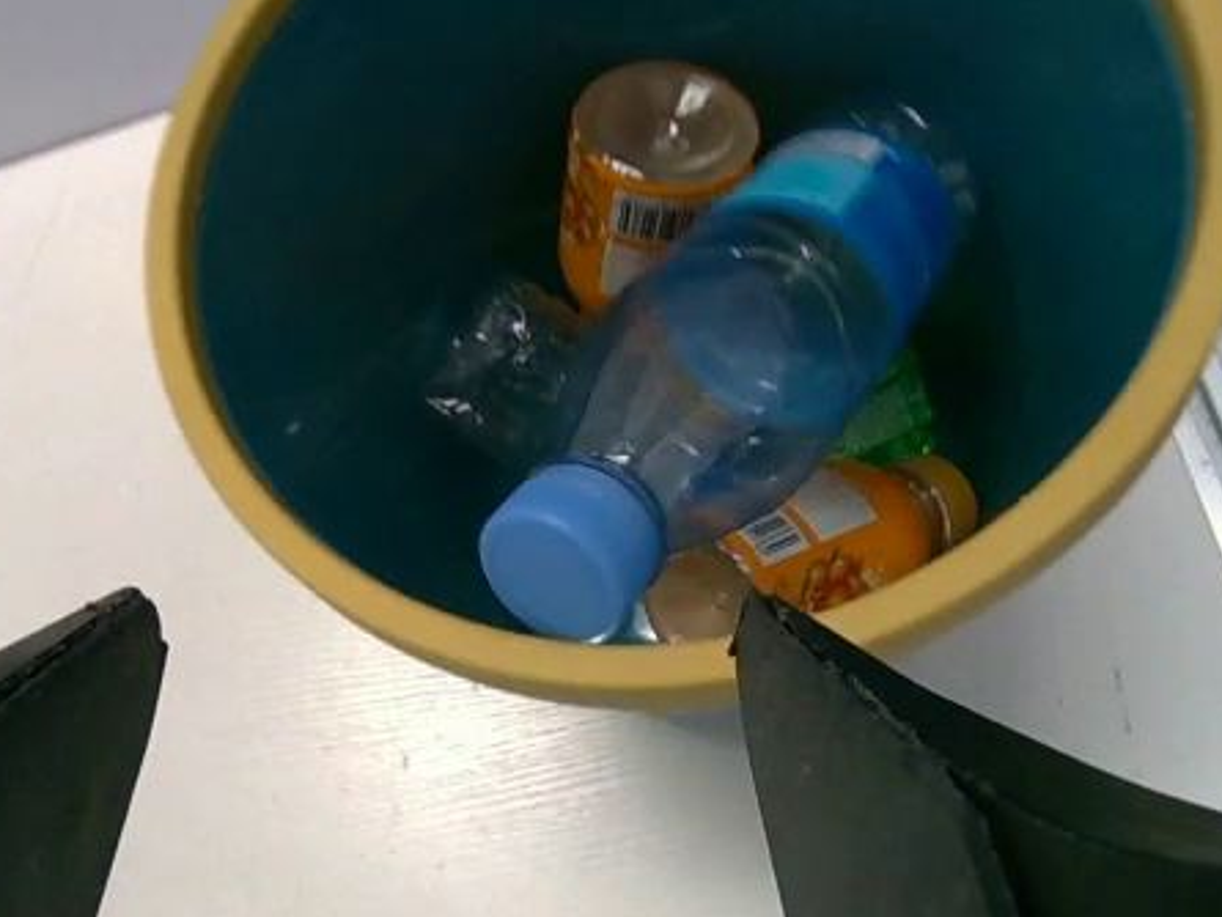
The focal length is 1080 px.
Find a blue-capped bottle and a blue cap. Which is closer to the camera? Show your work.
Blue-capped bottle: pixel (731, 363), depth ≈ 28.1 cm
Blue cap: pixel (597, 564), depth ≈ 22.7 cm
Depths: 22.7 < 28.1
Answer: blue cap
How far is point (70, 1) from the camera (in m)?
0.577
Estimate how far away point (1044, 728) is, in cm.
43.2
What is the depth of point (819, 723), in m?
0.112
